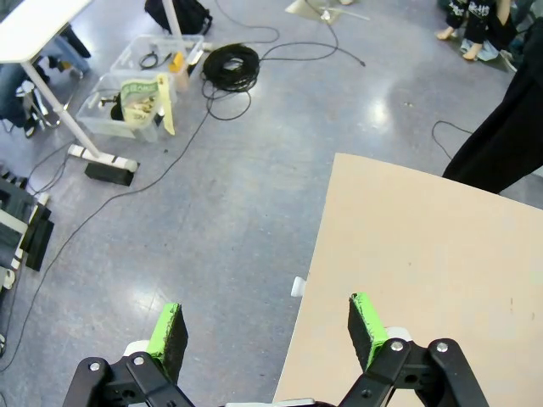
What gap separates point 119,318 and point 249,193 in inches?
35.85

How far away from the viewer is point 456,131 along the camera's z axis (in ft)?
5.305

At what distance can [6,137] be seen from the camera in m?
1.915

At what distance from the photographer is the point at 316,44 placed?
1969mm

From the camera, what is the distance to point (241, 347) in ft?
4.122

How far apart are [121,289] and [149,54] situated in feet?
5.574

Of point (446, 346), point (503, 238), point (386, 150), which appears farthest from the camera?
point (386, 150)

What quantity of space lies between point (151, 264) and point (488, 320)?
4.604 feet

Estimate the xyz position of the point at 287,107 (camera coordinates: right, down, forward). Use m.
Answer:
(0.133, -0.607, 1.744)

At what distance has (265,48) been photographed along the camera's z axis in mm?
1973

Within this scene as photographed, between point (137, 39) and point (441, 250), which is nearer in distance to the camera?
point (441, 250)

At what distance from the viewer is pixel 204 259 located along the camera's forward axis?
1426 mm

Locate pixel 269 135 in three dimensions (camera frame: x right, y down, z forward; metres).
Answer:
(0.027, -0.416, 1.674)

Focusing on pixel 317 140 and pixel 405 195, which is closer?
pixel 405 195

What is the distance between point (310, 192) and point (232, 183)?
15.94 inches

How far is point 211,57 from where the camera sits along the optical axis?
1940mm

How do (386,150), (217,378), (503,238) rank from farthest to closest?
(386,150)
(217,378)
(503,238)

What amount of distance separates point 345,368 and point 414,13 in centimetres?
294.9

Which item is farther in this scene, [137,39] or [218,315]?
[137,39]

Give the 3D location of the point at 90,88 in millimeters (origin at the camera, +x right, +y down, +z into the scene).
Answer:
(-1346, -940, 1988)

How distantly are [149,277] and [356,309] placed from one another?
4.735 feet

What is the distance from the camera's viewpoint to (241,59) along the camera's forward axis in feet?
6.378

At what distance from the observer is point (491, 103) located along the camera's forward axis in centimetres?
171.0
